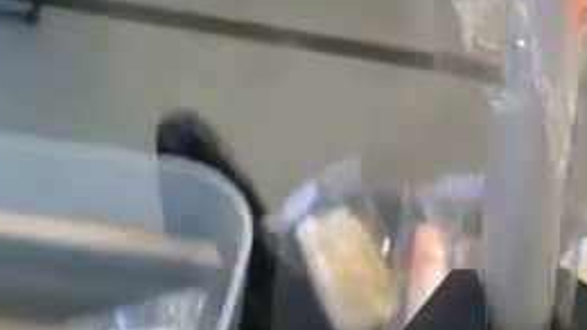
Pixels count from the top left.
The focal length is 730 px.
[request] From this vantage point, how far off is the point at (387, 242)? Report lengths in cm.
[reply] The depth is 17.5 cm.
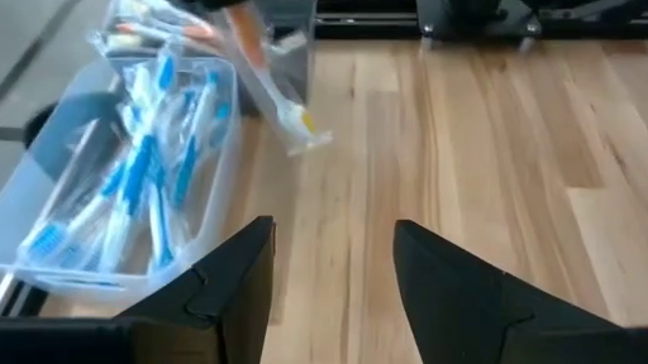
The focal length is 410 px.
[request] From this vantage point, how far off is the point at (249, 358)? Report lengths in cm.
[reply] The depth is 7.6 cm.
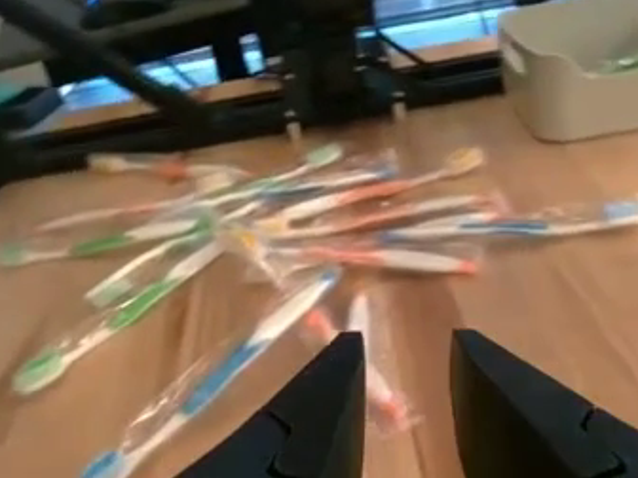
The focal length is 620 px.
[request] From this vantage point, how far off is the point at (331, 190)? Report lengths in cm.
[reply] The depth is 50.2 cm.
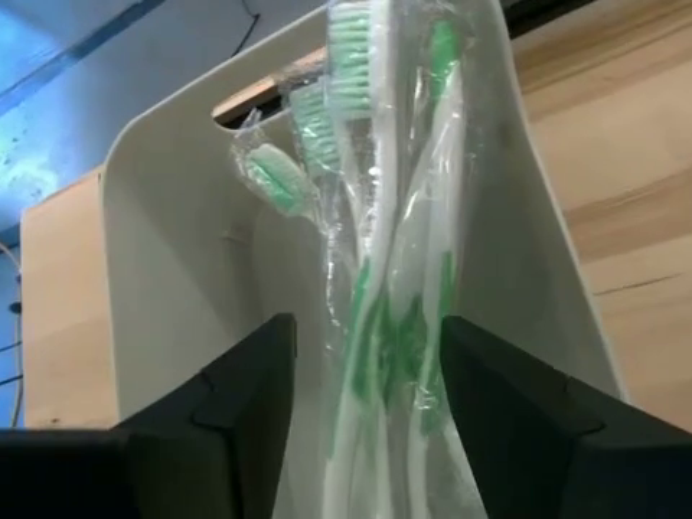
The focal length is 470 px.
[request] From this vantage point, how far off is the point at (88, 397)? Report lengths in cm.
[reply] The depth is 25.9 cm.
